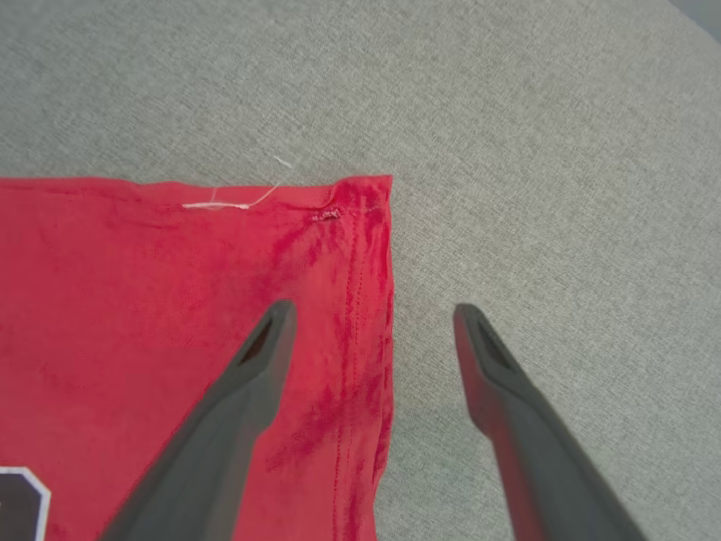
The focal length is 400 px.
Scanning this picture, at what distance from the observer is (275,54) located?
0.590 feet

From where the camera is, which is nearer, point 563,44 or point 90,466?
point 90,466

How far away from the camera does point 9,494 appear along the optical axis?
6.06 inches

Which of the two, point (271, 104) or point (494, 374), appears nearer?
point (494, 374)

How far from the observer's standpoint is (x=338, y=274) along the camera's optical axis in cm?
17.6

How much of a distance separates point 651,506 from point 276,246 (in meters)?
0.23

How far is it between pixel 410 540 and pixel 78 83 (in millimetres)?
256

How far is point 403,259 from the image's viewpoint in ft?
0.60

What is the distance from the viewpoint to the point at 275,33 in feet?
0.59

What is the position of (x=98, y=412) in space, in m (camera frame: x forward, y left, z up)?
(0.165, 0.112, -0.060)

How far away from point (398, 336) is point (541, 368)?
74 mm

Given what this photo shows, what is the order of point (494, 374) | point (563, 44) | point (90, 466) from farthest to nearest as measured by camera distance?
point (563, 44) → point (90, 466) → point (494, 374)

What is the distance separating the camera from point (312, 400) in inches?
6.90

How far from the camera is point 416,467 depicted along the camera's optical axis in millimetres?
184

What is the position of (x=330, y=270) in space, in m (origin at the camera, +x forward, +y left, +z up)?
(0.176, 0.014, 0.000)

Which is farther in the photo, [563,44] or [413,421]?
[563,44]

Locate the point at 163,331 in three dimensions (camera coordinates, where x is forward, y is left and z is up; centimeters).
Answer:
(16.9, 8.5, -2.7)

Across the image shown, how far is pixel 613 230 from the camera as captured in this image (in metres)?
0.20

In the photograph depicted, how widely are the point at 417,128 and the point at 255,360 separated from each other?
5.70 inches

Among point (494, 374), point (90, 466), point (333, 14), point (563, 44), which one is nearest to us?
point (494, 374)

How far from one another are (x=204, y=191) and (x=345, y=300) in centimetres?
7.8

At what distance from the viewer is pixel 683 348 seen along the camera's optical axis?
0.21 metres

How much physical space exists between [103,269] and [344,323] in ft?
0.35
